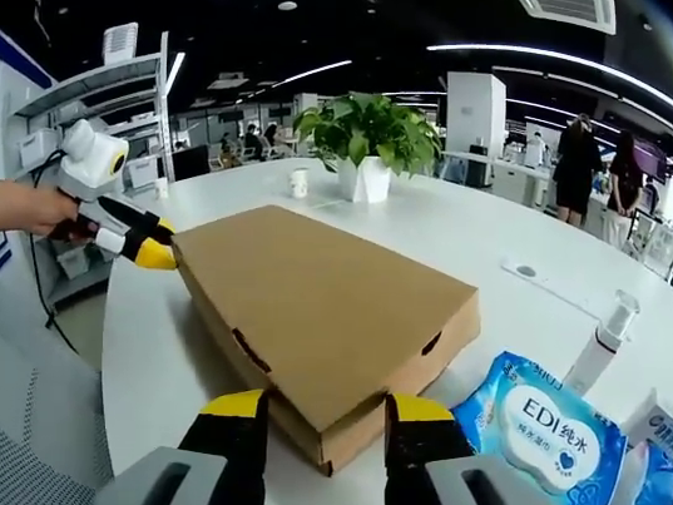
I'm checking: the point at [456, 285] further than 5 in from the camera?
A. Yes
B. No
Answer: A
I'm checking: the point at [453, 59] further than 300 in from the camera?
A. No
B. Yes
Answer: A
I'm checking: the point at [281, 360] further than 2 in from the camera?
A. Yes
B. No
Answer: A
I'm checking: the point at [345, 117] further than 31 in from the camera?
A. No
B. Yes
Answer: A
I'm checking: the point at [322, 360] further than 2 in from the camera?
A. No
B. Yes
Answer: B
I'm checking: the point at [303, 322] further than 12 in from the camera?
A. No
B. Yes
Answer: A
